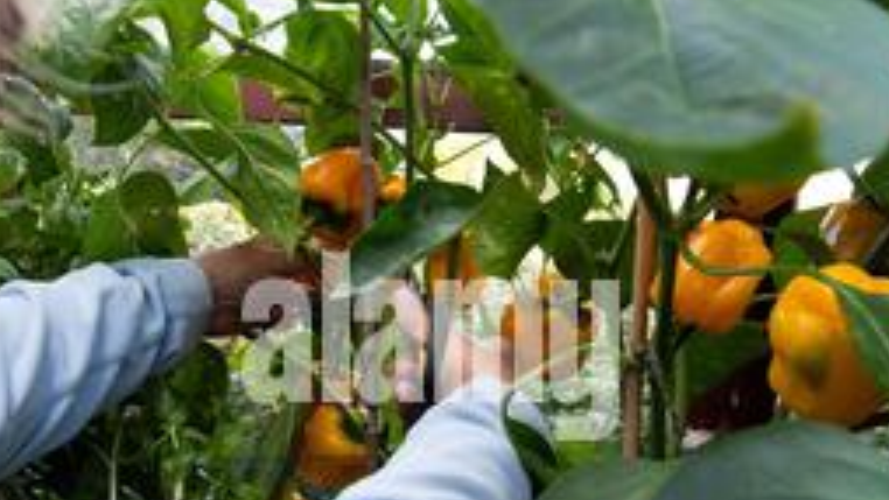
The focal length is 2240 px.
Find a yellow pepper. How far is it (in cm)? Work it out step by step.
Pixel: (824, 347)
Edges: (824, 270), (824, 421)
Apparent size = 421 − 270 = 151 px
Real size ≈ 7.3 cm
Depth = focal length × real size / apparent size = 2240 × 7.3 / 151 = 108.3 cm
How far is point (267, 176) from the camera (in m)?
1.44
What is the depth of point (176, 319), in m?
1.55
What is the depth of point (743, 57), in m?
0.74
